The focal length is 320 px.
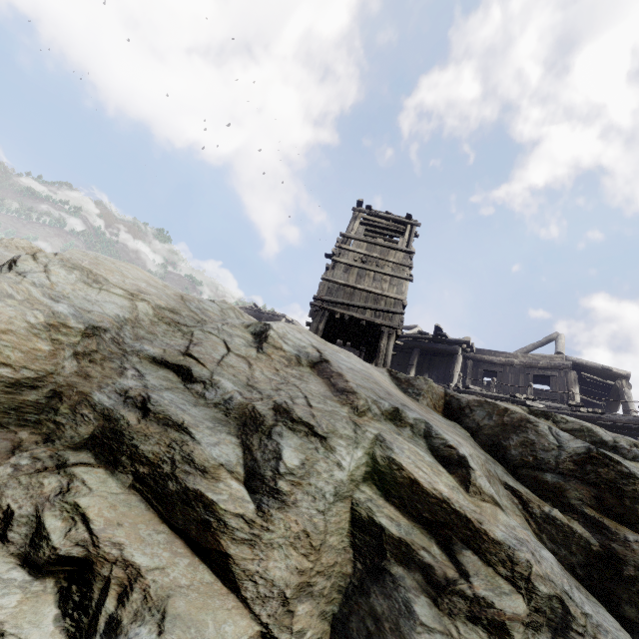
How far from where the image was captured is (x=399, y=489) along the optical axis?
3670 mm

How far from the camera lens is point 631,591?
4129 mm

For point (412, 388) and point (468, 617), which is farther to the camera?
point (412, 388)

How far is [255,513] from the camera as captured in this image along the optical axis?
2.98m

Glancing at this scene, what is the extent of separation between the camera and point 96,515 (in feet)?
8.79

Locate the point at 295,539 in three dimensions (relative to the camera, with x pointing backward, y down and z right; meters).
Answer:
(-3.00, 2.06, -0.23)

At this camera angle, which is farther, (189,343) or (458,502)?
(189,343)

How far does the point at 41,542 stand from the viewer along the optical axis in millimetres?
2527

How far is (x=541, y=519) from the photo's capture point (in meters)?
4.72

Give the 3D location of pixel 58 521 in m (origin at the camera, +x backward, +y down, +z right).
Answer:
(-2.60, 1.64, -2.12)

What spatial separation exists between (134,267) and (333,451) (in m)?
4.40

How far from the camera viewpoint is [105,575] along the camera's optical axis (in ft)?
8.16

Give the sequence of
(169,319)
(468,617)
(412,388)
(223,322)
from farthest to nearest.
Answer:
1. (412,388)
2. (223,322)
3. (169,319)
4. (468,617)

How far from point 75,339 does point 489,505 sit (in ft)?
16.1

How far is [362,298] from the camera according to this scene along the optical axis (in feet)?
43.9

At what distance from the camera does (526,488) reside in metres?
5.18

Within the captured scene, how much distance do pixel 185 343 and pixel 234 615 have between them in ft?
9.47

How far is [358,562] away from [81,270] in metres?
4.82

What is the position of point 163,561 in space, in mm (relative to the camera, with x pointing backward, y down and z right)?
(-2684, 2034, -1312)

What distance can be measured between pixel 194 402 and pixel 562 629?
4.51 m

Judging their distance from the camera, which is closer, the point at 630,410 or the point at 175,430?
the point at 175,430

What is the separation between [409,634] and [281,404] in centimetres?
239

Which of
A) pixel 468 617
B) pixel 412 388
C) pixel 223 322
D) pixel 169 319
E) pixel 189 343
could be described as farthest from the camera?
pixel 412 388
